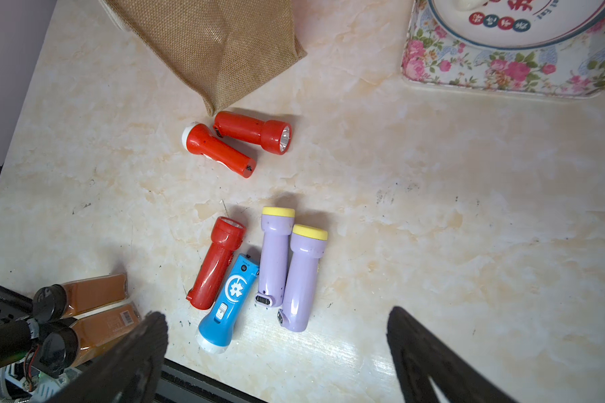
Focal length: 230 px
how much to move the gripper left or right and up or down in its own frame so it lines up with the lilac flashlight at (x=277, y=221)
0.2 cm left, 7.2 cm down
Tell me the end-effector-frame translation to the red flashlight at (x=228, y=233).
6.9 cm left, 9.5 cm down, 19.2 cm forward
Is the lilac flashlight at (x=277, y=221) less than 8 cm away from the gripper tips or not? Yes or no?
no
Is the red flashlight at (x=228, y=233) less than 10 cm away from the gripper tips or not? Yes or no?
no
